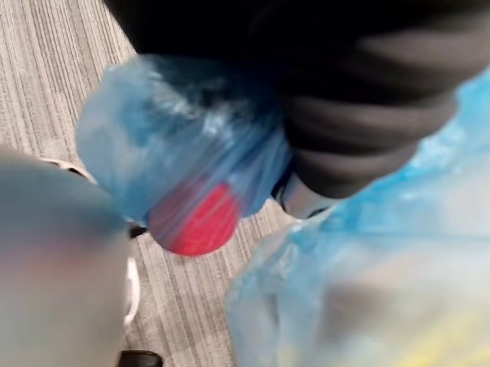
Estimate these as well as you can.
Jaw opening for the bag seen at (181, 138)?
2.5 in
